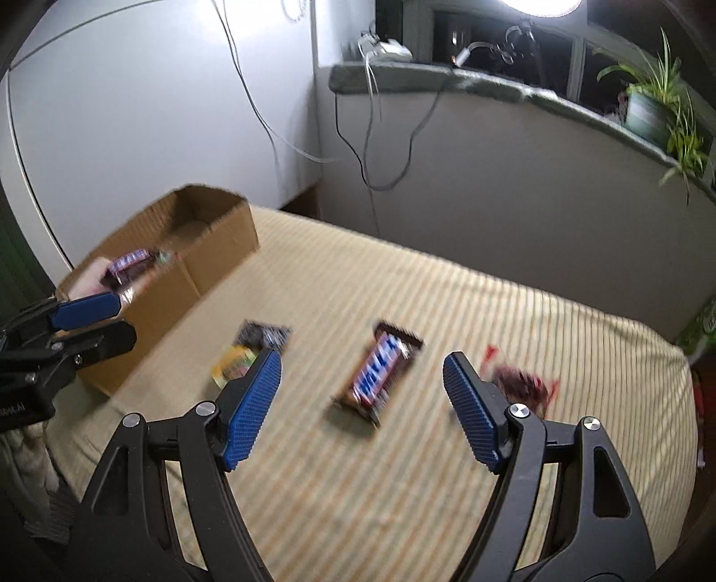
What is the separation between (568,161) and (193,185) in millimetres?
633

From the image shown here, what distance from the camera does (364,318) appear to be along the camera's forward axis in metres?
0.238

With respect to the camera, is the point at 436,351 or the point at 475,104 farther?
the point at 475,104

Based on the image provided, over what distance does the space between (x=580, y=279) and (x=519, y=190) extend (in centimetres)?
26.5

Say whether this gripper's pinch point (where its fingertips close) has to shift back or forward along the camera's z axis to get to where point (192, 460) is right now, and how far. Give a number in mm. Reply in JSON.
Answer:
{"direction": "back", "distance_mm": 81}

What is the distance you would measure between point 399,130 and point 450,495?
1.971 ft

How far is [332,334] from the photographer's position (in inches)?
8.95

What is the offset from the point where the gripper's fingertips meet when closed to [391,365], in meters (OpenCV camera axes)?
(0.021, 0.021, 0.057)

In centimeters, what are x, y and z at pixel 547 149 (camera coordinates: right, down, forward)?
(35.1, -25.0, 38.3)

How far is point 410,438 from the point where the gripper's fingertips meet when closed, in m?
0.087

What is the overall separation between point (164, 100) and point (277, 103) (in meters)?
0.258

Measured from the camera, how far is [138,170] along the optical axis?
0.286 metres

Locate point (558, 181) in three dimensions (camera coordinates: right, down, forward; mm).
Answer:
(386, -198, 407)

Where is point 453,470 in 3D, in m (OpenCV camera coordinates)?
(0.063, 0.126, 0.147)

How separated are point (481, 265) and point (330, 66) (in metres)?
0.600

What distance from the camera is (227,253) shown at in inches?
10.45

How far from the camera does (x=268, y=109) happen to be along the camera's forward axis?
459 mm

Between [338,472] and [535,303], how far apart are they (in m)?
0.236

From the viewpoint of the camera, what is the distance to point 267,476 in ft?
0.471

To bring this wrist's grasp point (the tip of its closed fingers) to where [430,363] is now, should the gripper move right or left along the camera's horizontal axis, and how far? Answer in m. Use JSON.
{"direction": "right", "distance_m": 0.054}

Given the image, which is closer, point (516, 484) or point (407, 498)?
point (516, 484)

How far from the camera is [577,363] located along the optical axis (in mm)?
187

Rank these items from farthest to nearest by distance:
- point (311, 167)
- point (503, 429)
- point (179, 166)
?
point (311, 167) > point (179, 166) > point (503, 429)

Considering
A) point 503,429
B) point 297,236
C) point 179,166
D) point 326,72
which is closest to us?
point 503,429

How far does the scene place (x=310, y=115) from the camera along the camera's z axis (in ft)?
1.869

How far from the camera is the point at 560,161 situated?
38.1 cm

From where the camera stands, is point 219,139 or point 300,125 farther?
point 300,125
